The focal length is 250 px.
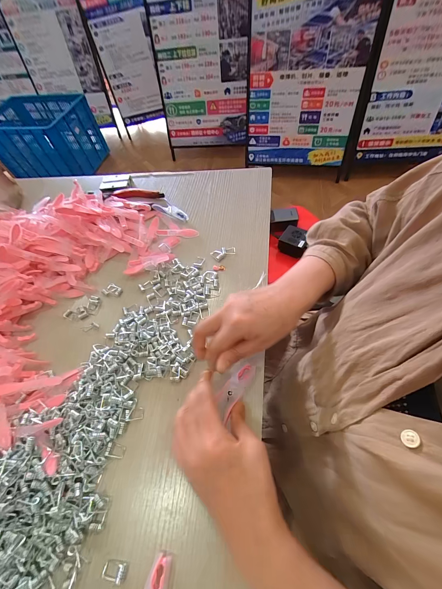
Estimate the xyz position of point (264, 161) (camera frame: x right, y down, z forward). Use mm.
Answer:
(276, -843, 1640)

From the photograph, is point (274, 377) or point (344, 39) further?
point (344, 39)

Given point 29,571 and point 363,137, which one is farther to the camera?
point 363,137

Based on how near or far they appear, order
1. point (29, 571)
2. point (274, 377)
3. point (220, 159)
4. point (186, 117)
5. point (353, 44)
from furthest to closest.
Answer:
point (220, 159) → point (186, 117) → point (353, 44) → point (274, 377) → point (29, 571)

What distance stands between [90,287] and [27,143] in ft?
6.52

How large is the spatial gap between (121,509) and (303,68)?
6.359 feet

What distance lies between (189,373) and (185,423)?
8.9 centimetres

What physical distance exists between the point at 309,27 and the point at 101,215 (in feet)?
5.74

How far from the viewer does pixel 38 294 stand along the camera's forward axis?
404 mm

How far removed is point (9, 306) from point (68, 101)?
2263 mm

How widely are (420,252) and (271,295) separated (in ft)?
0.45

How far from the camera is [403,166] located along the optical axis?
1563 millimetres

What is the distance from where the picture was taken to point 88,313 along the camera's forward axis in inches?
15.64

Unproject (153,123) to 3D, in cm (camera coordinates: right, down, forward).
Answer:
(-56.8, -142.0, 215.3)

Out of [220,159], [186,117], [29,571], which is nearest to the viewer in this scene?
[29,571]

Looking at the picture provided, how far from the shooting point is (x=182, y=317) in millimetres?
370

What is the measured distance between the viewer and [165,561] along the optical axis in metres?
0.23

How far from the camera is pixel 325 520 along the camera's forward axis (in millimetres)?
273

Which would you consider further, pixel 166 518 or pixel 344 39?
pixel 344 39

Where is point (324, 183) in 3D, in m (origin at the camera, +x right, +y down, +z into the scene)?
(0.660, -0.700, 1.620)

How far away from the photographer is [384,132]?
1.48m

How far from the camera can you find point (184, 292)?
15.41 inches

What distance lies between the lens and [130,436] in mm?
296
